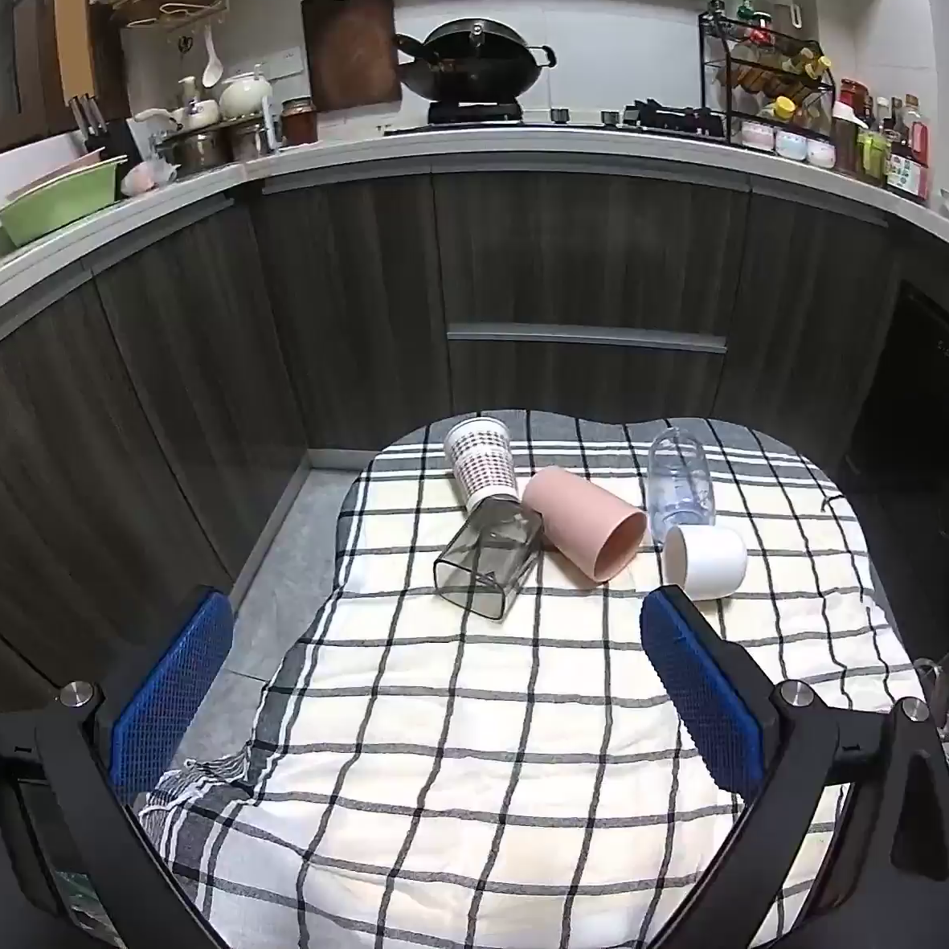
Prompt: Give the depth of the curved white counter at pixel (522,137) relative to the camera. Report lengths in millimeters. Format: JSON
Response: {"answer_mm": 711}

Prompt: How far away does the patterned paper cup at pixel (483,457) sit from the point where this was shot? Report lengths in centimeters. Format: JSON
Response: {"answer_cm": 48.9}

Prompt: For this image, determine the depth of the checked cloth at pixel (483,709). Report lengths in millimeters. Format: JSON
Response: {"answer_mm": 343}

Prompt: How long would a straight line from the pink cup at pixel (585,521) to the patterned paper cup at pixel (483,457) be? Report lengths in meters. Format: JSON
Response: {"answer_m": 0.127}

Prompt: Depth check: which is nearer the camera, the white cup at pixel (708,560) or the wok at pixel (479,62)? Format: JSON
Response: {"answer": "white cup"}

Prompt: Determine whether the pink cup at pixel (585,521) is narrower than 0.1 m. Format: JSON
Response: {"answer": true}

